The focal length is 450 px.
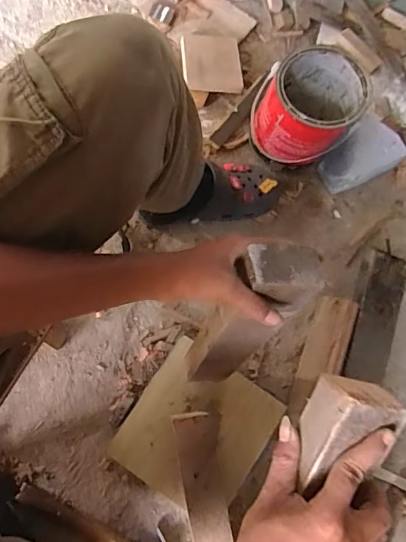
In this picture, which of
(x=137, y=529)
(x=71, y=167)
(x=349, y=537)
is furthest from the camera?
(x=137, y=529)

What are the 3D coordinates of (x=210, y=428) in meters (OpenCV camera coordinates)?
(0.002, 0.236, 0.692)

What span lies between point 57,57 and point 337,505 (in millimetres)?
391

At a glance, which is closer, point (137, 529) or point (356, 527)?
point (356, 527)

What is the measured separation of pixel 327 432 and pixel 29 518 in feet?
1.597

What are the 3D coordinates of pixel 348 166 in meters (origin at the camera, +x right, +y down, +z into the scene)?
(0.242, -0.185, 0.866)

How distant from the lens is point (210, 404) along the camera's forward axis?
739 mm

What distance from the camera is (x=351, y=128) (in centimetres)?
79.4

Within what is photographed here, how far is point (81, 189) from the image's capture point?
0.335m

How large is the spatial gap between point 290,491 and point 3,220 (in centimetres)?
31.9

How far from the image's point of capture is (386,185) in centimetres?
94.6

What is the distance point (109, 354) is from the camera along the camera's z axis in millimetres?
745

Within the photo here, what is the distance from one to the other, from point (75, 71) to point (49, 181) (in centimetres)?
7.9

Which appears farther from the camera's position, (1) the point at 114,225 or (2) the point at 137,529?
(2) the point at 137,529

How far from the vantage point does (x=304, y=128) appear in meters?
0.774

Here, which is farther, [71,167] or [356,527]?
[356,527]

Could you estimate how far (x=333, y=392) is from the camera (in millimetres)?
395

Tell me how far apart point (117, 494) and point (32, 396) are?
0.202m

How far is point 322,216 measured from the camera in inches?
35.44

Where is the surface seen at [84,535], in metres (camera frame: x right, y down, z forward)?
(-0.183, 0.395, 0.650)

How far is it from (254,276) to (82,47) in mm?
234

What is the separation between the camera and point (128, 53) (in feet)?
1.051

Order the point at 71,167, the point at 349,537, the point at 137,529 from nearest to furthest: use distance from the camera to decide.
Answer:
the point at 71,167
the point at 349,537
the point at 137,529
